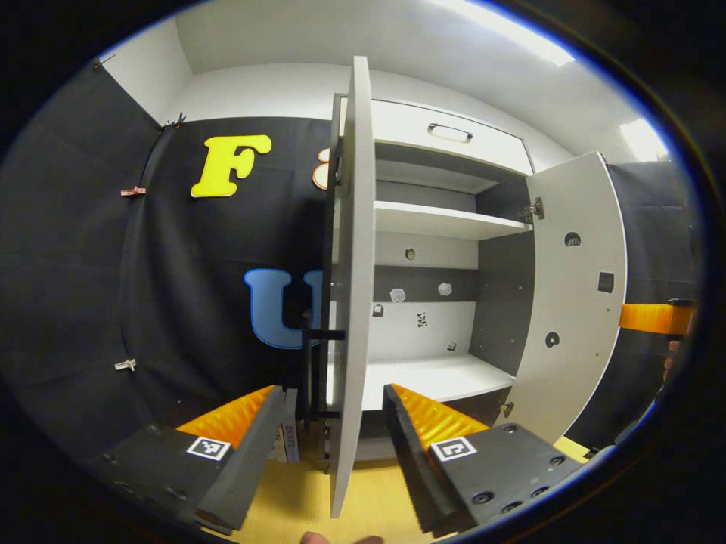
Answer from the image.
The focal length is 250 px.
How far are the surface at column 270, row 162 and the surface at column 262, row 134 from each other in cm?
14.8 cm
Which is nearer in depth, the surface at column 262, row 134 or the surface at column 508, row 122?
the surface at column 262, row 134
How far from the surface at column 271, row 280 is the surface at column 429, row 435 in cm?
70.3 cm
How far back from the lens is the surface at column 423, row 263 in cm?
68.5 cm
Please tell me the depth of the surface at column 271, row 280 as seen from the camera. Answer in cm.
70.7 cm
Report the depth value at the surface at column 501, row 378. Answer in cm.
48.5 cm
Can you tell how far the surface at column 429, row 435 is from the camera in cm?
7.5 cm
